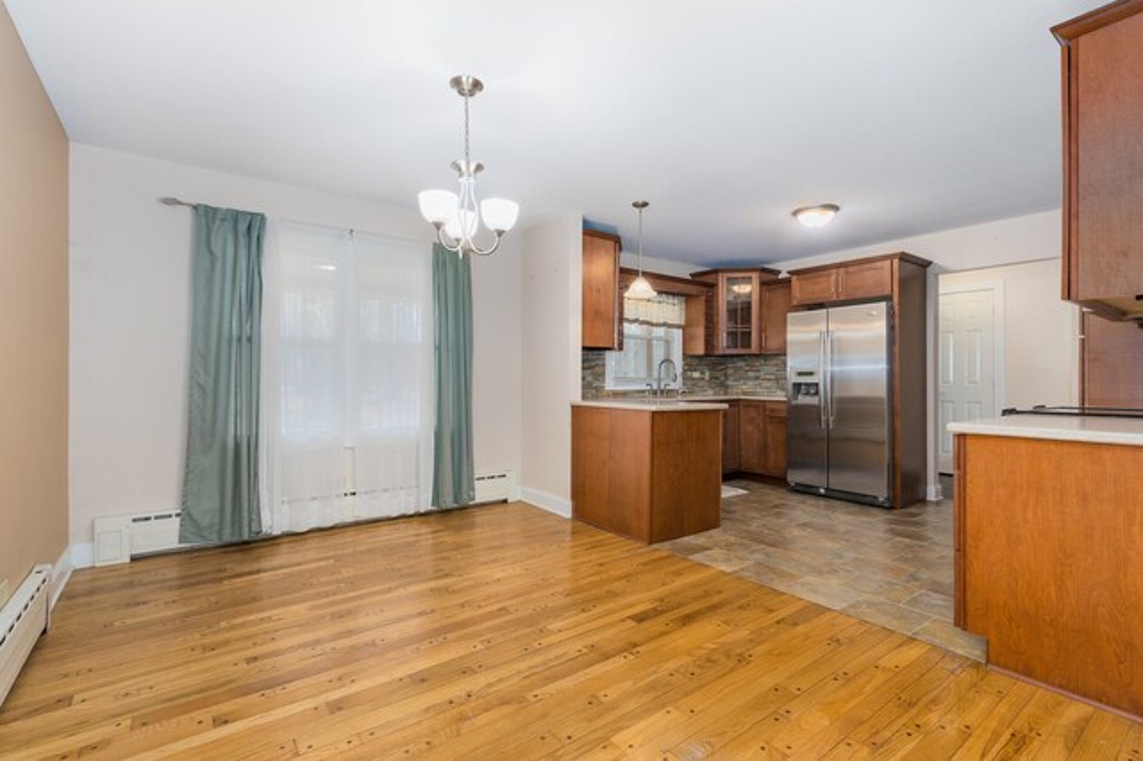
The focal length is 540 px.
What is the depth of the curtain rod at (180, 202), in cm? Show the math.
Edge pixels: (157, 199), (197, 204)
Physical size ≈ 26.4 cm
Size in the image = √((197 − 157)² + (204 − 199)²) = 40 px
Depth = focal length × physical size ÷ size in the image = 540 × 26.4 ÷ 40 = 356.4 cm
